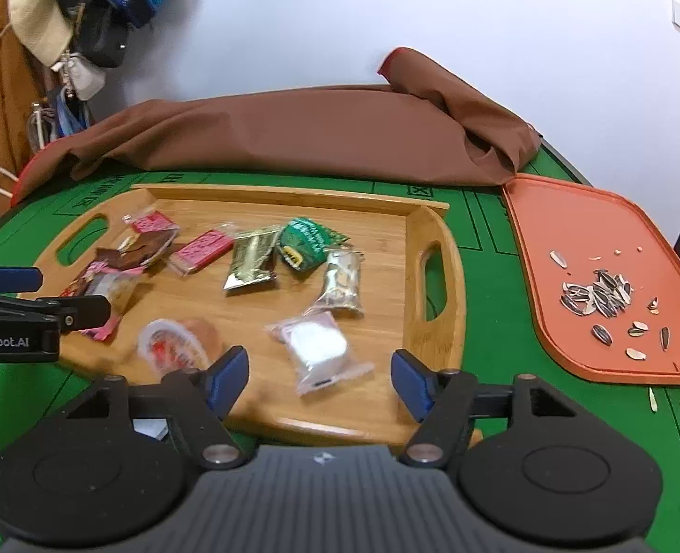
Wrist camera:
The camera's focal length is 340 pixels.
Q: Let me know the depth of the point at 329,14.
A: around 73.6 centimetres
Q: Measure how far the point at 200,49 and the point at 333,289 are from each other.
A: around 99.7 centimetres
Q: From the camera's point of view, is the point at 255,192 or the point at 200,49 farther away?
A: the point at 200,49
